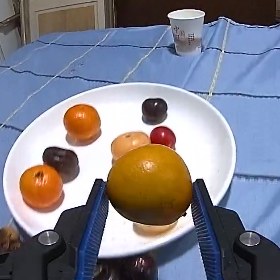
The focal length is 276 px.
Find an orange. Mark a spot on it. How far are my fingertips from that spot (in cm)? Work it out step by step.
Where the fingertips would meet: at (152, 193), depth ≈ 12.9 cm
Orange: at (149, 191), depth ≈ 10.6 cm
Forward = object depth - fingertip depth = 10.6 - 12.9 = -2.3 cm
Right of the fingertips ≈ -0.2 cm
Down from the fingertips ≈ -0.8 cm
Distance = sqrt(forward^2 + right^2 + down^2) = sqrt((-2.3)^2 + (-0.2)^2 + (-0.8)^2) = 2.4 cm
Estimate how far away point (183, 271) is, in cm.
20.6
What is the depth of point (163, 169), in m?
0.109
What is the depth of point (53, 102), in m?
0.455
